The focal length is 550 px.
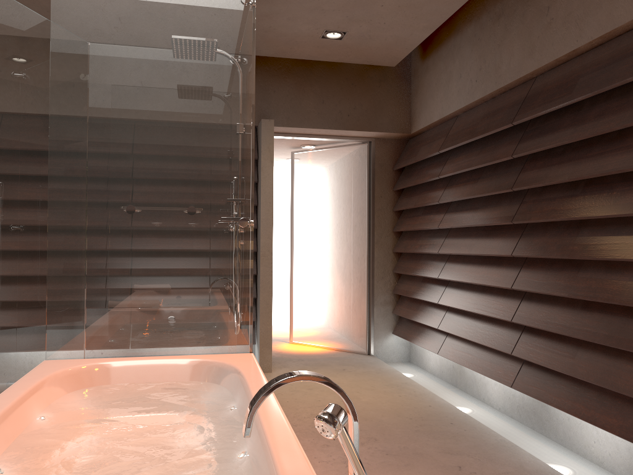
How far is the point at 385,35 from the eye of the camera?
390cm

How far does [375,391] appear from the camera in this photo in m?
3.80

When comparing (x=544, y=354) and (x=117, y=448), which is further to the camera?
(x=544, y=354)

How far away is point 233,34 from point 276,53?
5.81 feet

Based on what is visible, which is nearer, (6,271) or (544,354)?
(6,271)

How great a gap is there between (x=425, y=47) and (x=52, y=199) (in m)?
3.31

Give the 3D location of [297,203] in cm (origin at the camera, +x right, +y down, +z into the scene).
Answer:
(-19, -34, 559)

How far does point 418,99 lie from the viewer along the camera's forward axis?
4.70 meters

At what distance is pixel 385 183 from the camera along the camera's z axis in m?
5.07

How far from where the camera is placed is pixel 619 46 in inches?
99.5

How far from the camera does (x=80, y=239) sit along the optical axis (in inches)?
95.3

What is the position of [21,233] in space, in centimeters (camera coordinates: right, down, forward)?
(-148, -2, 274)

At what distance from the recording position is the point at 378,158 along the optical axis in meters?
5.06

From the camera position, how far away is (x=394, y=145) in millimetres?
5092

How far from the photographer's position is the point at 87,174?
2428mm

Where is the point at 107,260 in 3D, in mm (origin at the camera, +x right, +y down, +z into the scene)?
(-933, 103, 2443)

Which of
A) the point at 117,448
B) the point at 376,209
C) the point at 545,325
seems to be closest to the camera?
the point at 117,448

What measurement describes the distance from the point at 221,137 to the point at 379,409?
6.29ft

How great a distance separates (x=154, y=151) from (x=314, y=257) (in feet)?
10.2

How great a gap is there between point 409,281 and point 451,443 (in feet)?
6.98

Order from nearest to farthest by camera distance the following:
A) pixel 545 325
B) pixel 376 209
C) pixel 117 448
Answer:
1. pixel 117 448
2. pixel 545 325
3. pixel 376 209

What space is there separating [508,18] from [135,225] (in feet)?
8.29
